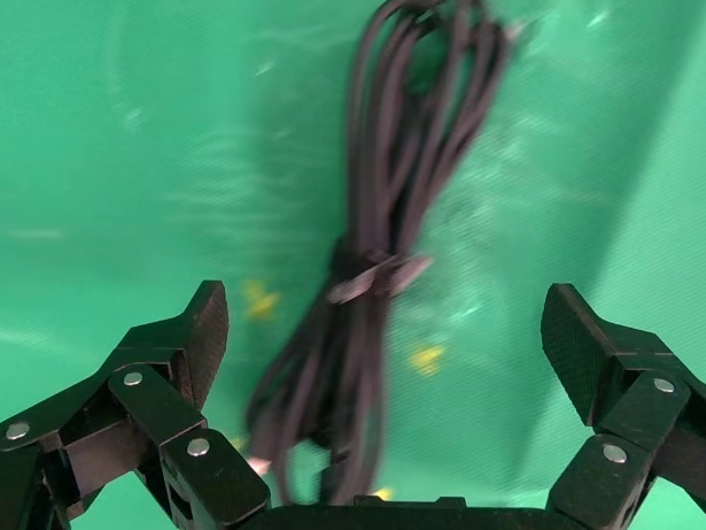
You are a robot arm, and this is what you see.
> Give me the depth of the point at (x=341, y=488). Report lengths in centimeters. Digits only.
18.1
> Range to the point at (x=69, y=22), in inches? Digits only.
7.0
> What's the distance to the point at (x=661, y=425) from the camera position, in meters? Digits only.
0.089
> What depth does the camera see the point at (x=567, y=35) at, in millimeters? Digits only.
169
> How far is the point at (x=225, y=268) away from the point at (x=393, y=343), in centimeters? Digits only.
6.9
